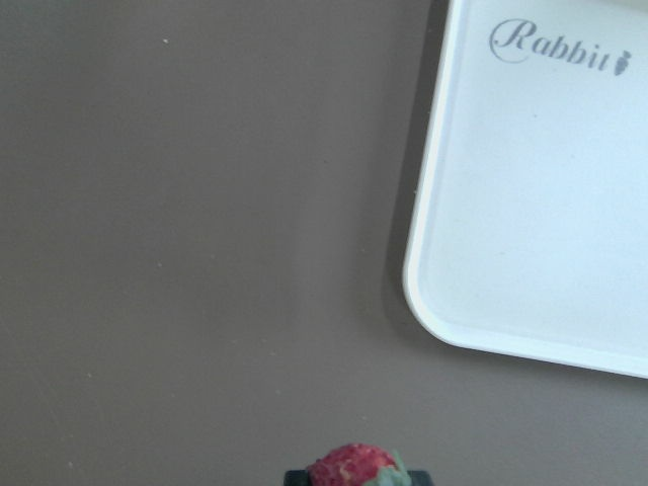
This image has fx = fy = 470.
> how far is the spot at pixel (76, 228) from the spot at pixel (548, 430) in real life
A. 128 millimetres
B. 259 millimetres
B
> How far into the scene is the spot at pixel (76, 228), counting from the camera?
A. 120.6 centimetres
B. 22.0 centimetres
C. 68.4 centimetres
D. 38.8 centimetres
B
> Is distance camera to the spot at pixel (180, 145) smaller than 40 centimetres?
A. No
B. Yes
B
